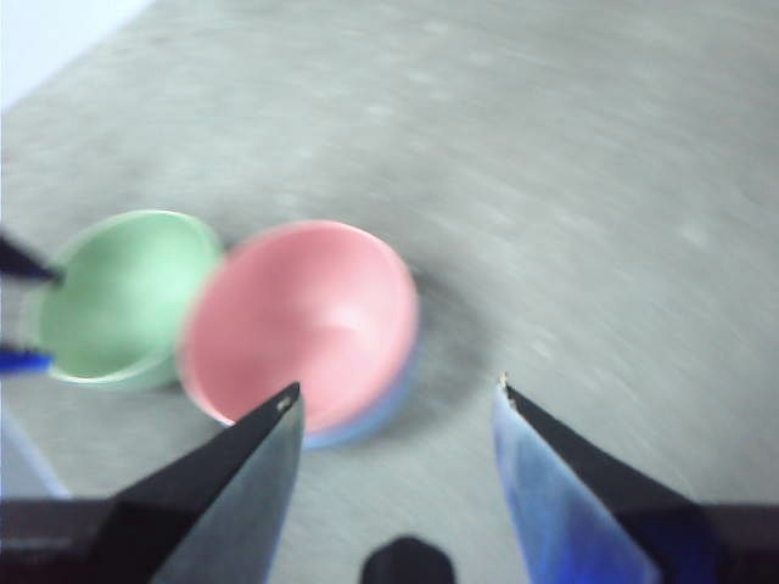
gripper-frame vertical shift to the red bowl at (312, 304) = down 3.6 inches
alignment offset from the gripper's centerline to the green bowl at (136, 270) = left 9.0 inches and down 3.4 inches
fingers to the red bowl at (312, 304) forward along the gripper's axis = 11.3 inches
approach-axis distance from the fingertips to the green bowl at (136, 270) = 13.8 inches
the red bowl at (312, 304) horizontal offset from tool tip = left 2.7 inches
